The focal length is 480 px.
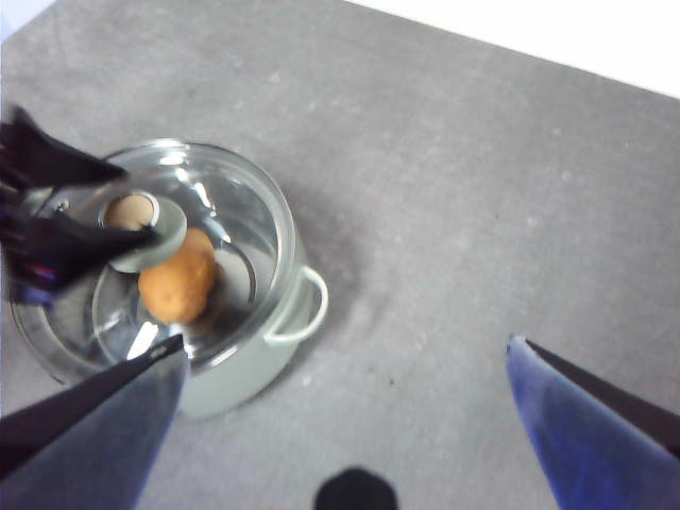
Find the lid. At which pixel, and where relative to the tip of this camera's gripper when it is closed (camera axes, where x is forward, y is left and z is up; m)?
(239, 207), offset (0.352, 0.110, 0.072)

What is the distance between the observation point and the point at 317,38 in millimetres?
731

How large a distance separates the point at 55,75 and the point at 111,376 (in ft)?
2.56

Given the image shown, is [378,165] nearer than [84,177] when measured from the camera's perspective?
No

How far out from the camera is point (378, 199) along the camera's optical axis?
591 millimetres

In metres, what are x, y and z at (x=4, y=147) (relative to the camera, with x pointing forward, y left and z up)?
(0.312, 0.224, 0.069)

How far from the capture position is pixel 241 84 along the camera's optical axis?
692 mm

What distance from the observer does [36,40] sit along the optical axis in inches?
29.75

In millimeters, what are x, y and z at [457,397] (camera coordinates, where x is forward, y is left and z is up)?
(477, -108, -144)

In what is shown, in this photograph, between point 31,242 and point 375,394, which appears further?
point 375,394

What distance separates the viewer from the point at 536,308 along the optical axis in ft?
1.70

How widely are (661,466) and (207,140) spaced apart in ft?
2.11

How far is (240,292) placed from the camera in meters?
0.48

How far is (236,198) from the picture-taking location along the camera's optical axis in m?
0.48

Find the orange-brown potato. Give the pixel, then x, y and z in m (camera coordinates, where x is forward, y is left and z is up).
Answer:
[179, 282], at (0.435, 0.154, -0.026)

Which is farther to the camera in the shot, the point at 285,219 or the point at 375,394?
the point at 375,394

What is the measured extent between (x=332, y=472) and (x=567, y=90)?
57.3 cm

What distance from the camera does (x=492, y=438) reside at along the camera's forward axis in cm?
45.8

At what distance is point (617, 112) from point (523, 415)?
2.123 ft
